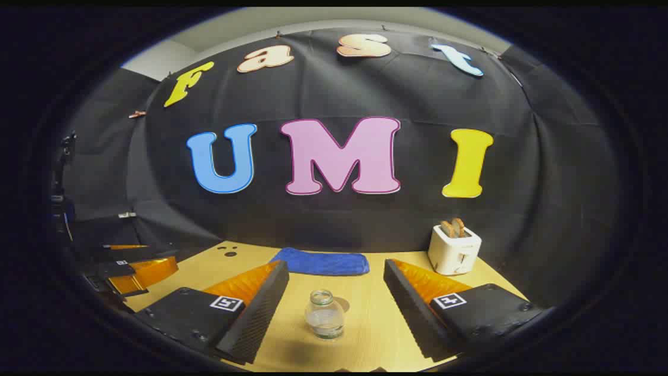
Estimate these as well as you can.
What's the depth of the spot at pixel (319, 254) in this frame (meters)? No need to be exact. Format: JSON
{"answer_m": 0.64}
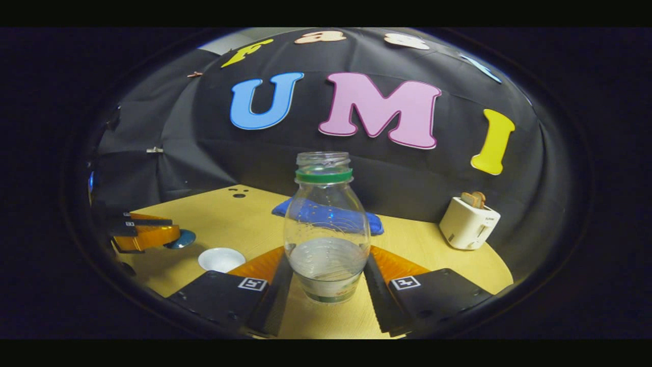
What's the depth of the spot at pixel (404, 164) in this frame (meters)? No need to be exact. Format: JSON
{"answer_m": 0.44}
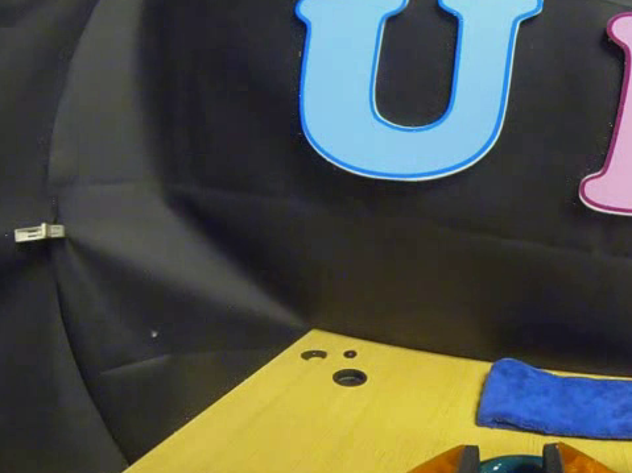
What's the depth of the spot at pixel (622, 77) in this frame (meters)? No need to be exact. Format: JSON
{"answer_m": 0.41}
